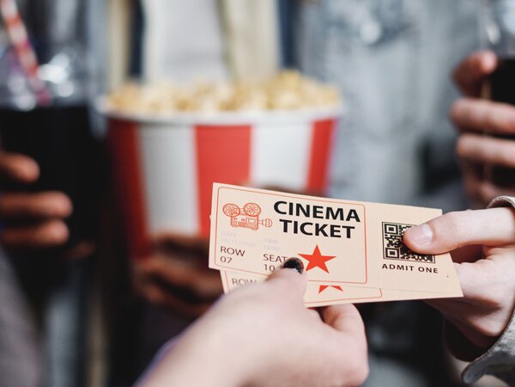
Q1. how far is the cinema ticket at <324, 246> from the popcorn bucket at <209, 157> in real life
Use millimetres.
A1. 254 millimeters.

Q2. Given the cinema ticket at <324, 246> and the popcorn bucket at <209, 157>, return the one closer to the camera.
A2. The cinema ticket.

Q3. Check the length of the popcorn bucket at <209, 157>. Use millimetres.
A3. 194 millimeters.

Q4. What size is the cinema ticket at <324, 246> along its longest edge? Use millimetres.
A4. 145 millimeters.

